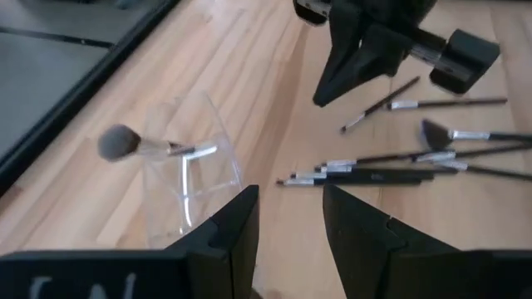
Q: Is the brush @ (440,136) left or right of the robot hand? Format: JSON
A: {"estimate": "right"}
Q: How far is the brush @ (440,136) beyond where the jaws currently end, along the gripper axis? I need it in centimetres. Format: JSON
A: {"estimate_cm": 18.4}
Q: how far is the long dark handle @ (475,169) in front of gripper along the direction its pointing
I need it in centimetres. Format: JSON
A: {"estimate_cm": 14.9}
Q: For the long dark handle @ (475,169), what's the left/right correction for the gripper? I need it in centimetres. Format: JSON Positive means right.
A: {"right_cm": 19.7}
